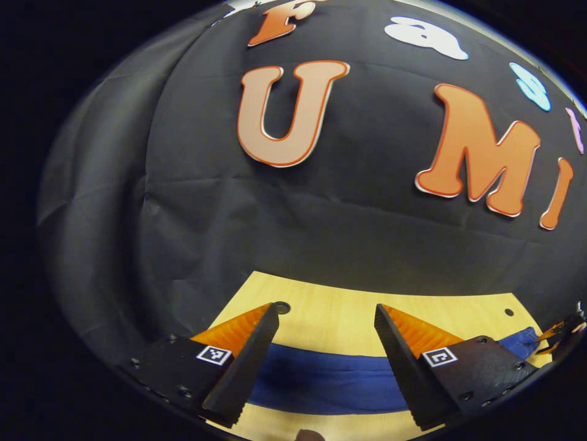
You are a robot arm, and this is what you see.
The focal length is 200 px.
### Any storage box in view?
no

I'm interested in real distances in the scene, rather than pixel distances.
### Next, the distance between the spot at pixel (258, 121) and the spot at pixel (218, 253).
49.5cm

